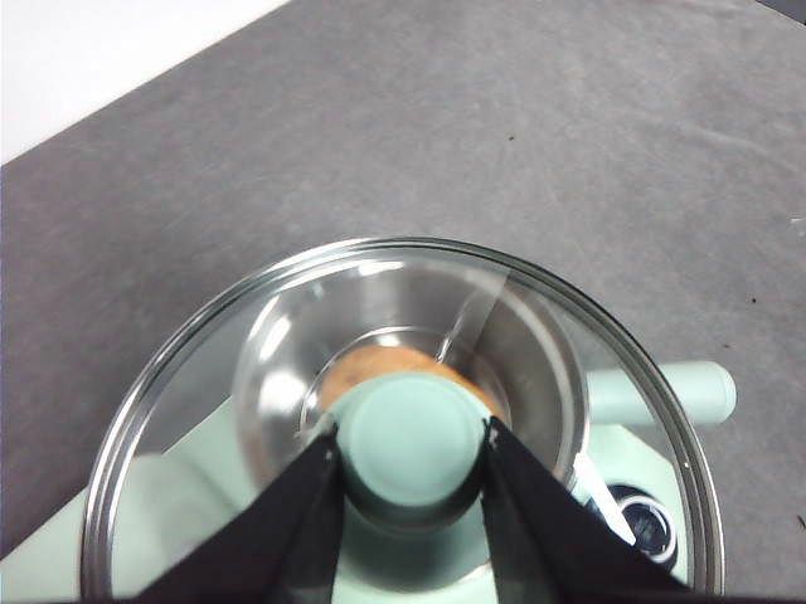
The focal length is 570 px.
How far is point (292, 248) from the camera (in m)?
0.450
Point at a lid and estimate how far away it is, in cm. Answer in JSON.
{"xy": [233, 395], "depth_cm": 17.8}
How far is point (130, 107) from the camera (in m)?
0.511
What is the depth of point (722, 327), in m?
0.441
